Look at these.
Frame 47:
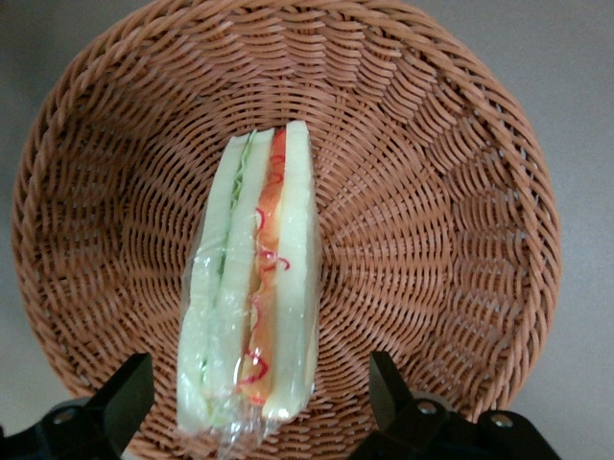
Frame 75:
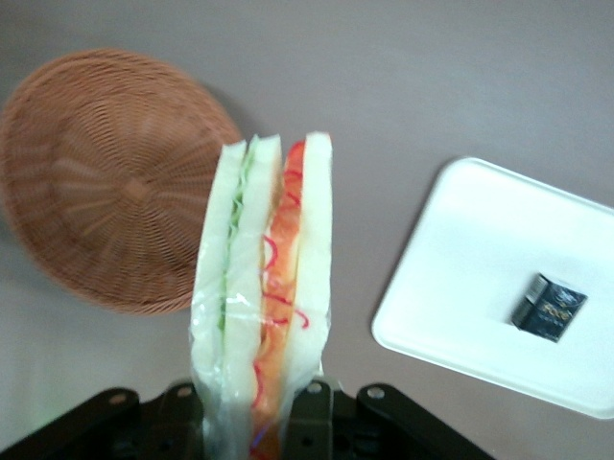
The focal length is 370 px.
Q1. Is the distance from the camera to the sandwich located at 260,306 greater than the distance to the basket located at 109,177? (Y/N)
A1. N

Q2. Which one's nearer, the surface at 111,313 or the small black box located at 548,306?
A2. I'd say the small black box located at 548,306.

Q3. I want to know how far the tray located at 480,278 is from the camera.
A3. Its depth is about 18.4 inches.

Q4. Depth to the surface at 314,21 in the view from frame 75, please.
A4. That's 15.5 inches.

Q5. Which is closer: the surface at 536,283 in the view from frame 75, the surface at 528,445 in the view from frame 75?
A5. I'd say the surface at 536,283 in the view from frame 75.

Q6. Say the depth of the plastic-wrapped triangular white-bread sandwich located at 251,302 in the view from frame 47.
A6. That's 5.9 inches.

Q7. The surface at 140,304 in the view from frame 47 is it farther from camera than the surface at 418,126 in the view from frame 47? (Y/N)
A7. Y

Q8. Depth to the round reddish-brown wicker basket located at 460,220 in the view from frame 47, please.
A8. That's 8.7 inches.

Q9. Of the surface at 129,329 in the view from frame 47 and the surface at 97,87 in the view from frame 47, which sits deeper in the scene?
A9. I'd go with the surface at 129,329 in the view from frame 47.

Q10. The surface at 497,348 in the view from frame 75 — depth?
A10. 19.6 inches or so.

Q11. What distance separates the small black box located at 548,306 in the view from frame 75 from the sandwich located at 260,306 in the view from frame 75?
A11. ~17.9 inches

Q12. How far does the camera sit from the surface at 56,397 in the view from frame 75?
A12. Somewhere near 22.1 inches.

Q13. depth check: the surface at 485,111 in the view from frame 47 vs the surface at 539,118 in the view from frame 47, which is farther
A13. The surface at 539,118 in the view from frame 47 is more distant.

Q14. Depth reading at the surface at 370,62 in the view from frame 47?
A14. Its depth is about 7.4 inches.

